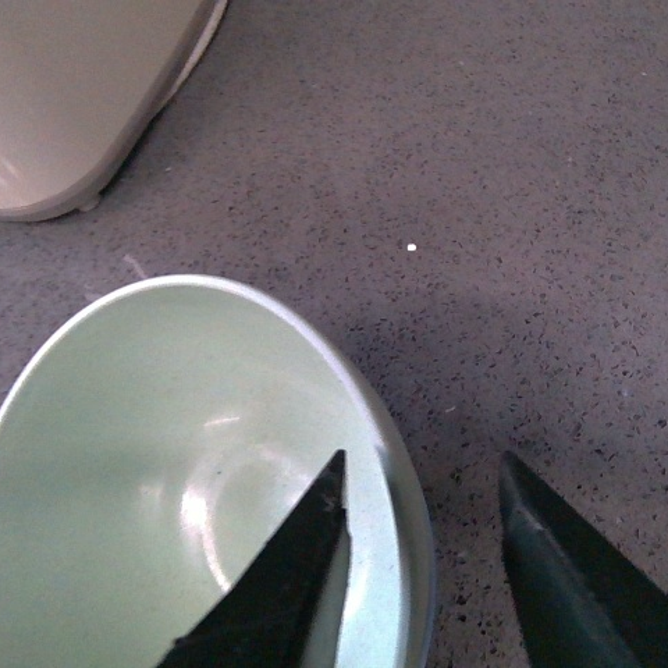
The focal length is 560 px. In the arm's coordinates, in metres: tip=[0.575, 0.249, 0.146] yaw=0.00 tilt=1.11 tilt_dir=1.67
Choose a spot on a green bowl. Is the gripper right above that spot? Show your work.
Green bowl: at (157, 439)
Going straight down, the gripper lands at: (411, 467)
Gap right in the picture ~ -0.087 m
Gap up in the picture ~ 0.034 m
Picture right, in the arm's axes = (cos(yaw), sin(yaw)) = (cos(0.00), sin(0.00)) = (1.000, 0.000)
Picture up, in the arm's axes = (-sin(yaw), cos(yaw)) = (0.000, 1.000)
Move = gap right * picture right + gap up * picture up = -0.087 * (1.000, 0.000) + 0.034 * (0.000, 1.000) = (-0.087, 0.034) m
New position = tip + move = (0.575, 0.249) + (-0.087, 0.034) = (0.488, 0.283) m
Length of the move = sqrt((-0.087)**2 + 0.034**2) = 0.093 m
Lined up (within 0.02 m)? 0.093 >= 0.02, so no
